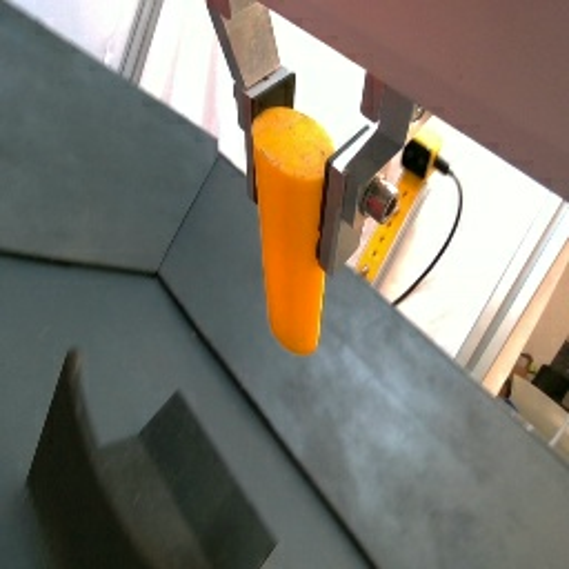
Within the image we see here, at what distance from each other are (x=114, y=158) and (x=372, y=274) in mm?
383

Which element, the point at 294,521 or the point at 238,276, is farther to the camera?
the point at 238,276

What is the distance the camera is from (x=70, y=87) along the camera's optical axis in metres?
0.41

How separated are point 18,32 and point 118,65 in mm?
583

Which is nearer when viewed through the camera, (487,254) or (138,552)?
(138,552)

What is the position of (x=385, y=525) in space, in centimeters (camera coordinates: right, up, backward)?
(10.4, -17.3, -33.3)

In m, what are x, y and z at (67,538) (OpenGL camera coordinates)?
(-0.113, -0.102, -0.185)

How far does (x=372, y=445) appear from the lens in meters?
0.37

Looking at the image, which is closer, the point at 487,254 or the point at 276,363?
the point at 276,363

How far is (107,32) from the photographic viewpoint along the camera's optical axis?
89.2 cm

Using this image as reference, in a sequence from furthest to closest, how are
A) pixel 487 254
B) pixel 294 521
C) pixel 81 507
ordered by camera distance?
pixel 487 254 → pixel 294 521 → pixel 81 507

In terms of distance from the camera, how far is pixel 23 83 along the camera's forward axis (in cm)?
37.0

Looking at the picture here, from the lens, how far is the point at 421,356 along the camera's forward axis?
41.8 cm

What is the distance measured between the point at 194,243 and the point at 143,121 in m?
0.15

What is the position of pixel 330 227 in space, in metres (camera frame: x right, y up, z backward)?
(0.018, 0.015, -0.118)

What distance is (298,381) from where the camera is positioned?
40.7 centimetres

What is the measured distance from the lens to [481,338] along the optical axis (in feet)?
1.48

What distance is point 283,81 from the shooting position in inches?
5.10

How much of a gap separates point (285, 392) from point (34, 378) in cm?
24.1

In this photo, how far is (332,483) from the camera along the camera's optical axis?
0.35 meters

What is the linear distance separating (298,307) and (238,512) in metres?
0.14

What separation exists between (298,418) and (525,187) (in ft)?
1.27

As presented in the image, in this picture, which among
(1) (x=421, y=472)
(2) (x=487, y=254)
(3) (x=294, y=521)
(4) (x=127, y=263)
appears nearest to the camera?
(3) (x=294, y=521)
